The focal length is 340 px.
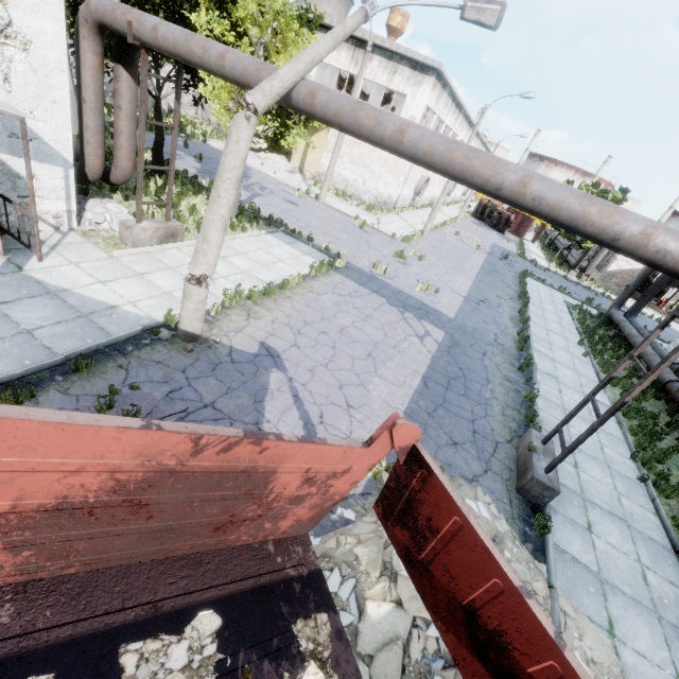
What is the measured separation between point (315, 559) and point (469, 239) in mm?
34486

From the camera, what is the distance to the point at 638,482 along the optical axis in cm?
915

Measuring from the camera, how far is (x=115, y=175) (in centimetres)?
1061

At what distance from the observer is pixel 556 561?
615cm

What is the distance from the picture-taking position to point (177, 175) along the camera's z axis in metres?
16.4

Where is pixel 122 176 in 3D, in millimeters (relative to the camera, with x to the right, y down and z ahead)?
(-6800, -5104, 10641)

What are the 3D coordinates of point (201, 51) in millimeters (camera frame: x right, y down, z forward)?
(-2816, -5860, 6906)

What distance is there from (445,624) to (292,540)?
1605mm

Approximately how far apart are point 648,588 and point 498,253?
30.4m

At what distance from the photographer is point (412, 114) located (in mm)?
24594

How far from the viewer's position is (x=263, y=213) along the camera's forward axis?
664 inches

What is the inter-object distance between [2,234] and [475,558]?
11567 mm

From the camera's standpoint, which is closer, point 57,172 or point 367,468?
point 367,468

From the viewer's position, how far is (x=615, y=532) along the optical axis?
24.0 feet

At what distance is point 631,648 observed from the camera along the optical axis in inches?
209

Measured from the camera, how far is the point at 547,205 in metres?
5.31

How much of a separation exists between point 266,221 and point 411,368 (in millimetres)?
9903

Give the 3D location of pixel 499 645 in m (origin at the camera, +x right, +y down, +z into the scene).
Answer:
(1.22, 2.34, 2.60)

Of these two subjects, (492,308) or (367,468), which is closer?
(367,468)

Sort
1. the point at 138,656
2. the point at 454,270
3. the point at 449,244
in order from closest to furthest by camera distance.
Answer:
the point at 138,656
the point at 454,270
the point at 449,244

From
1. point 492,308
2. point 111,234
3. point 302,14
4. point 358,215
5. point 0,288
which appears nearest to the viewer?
point 0,288

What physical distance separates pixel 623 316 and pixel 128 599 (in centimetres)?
2680

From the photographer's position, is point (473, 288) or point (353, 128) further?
point (473, 288)
